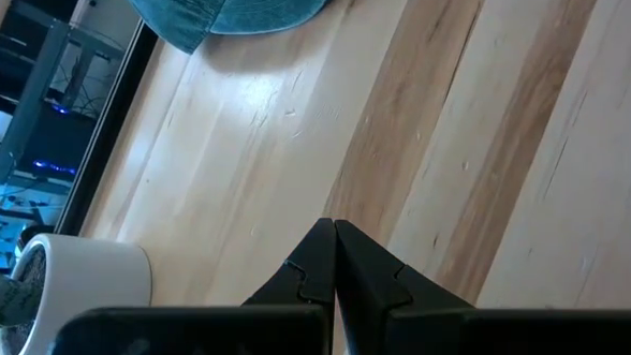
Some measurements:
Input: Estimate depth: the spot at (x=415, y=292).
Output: The distance from the camera to the spot at (x=415, y=292) is 6.3 centimeters.
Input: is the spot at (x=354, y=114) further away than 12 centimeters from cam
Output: Yep.
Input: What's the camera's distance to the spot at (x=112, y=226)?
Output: The distance from the camera to the spot at (x=112, y=226) comes out to 38.5 centimeters.
